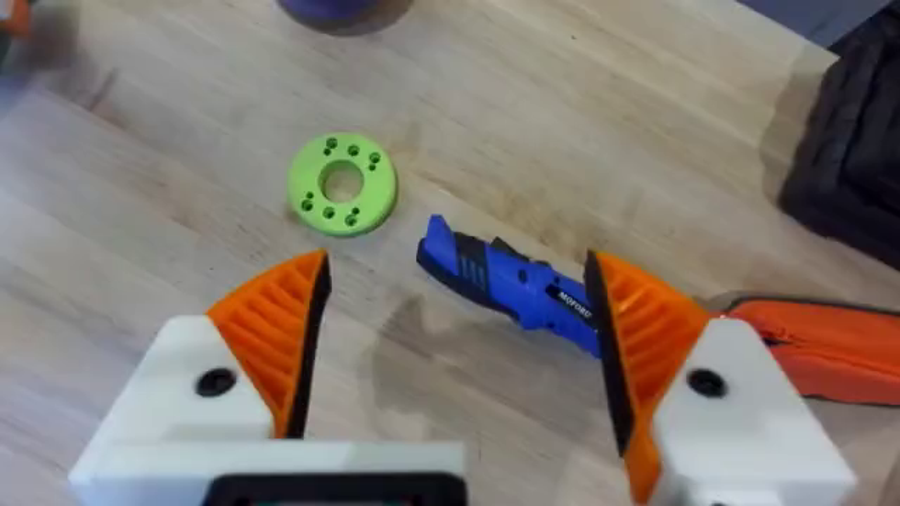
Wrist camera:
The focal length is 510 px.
[request] How wide is the lime-green disc from the gripper's point of view? Answer in centimeters. Format: JSON
[reply] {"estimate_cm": 8.8}
[request] Camera distance of the lime-green disc? Answer in centimeters. Format: JSON
[reply] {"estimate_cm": 42.1}
